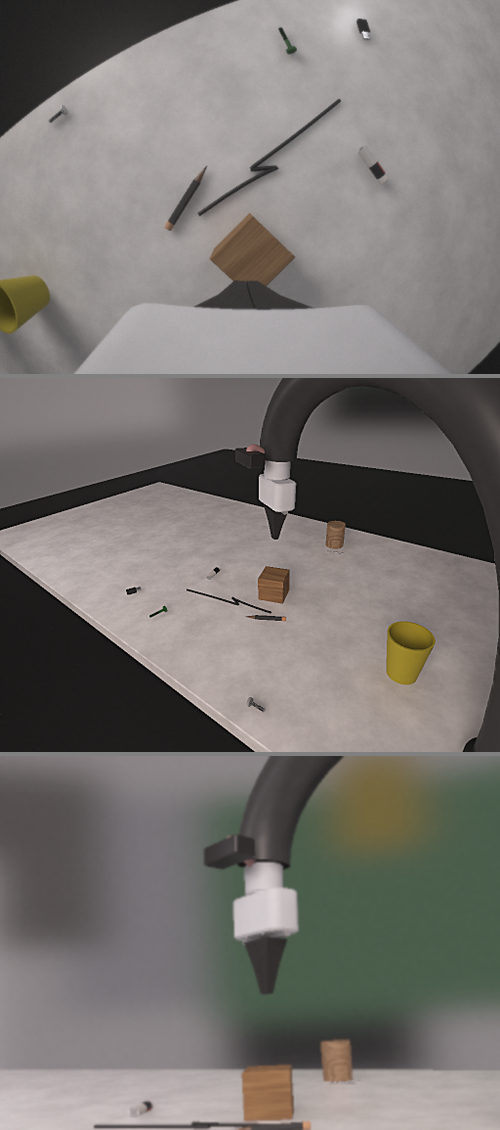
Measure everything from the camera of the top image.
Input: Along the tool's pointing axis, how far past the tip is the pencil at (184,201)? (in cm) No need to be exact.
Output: 15
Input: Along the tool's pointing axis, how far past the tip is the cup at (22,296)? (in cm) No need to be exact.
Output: 9
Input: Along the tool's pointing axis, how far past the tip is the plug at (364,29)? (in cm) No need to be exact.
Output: 15
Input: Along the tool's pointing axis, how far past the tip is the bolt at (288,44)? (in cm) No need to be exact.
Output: 15
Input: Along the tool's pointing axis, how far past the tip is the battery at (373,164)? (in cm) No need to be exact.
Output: 14
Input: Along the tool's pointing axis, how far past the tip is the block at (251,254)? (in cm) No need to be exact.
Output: 9
